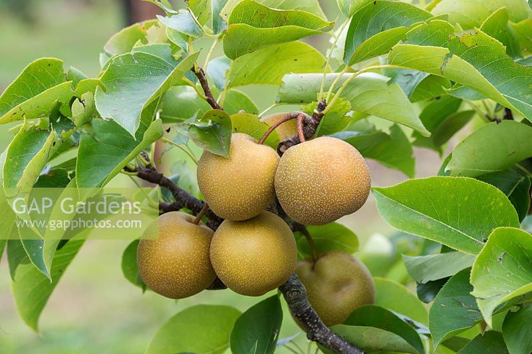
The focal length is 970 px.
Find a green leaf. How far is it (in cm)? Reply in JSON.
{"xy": [357, 94], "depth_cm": 78.8}
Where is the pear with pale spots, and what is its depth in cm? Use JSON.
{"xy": [322, 181], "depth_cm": 71.2}
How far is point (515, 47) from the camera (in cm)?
86.3
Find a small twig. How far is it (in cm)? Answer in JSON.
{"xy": [206, 88], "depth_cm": 78.6}
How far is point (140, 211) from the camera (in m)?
0.880
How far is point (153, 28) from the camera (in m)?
0.906
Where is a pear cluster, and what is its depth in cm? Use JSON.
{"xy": [261, 231], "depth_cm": 76.4}
